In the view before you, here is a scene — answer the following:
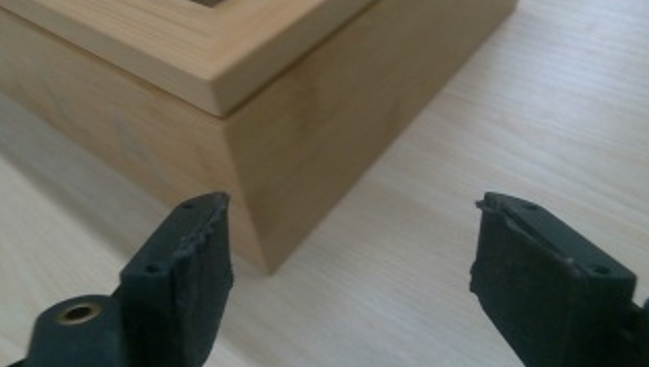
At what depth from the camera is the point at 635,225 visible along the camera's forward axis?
0.172 m

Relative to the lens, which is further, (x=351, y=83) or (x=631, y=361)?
(x=351, y=83)

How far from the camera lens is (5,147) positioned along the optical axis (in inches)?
8.82

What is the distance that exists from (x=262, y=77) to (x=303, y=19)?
1.9 centimetres

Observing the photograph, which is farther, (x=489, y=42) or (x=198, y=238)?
(x=489, y=42)

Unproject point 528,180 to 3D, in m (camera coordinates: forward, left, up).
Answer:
(0.188, -0.085, 0.001)

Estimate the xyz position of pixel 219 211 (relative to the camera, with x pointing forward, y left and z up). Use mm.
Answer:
(88, 21, -6)

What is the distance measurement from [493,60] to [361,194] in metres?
0.116

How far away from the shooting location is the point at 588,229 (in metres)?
0.172

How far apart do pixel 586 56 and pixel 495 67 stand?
4.9 cm

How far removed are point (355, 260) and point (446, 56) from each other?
0.109 meters

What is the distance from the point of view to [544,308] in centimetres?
7.5

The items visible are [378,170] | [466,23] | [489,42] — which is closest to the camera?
[378,170]

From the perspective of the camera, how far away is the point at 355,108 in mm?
163

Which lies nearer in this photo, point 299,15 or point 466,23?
point 299,15

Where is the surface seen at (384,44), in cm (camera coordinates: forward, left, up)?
(15.9, -2.1, 4.9)

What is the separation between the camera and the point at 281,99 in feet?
0.411

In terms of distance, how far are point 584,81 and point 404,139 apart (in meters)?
0.100

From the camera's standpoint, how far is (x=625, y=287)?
66 millimetres

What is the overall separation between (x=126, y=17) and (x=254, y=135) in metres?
0.049

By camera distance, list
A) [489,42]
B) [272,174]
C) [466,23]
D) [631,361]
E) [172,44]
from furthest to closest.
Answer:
[489,42] → [466,23] → [272,174] → [172,44] → [631,361]

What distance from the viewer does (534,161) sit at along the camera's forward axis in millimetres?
194

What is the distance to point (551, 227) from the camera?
0.264 ft
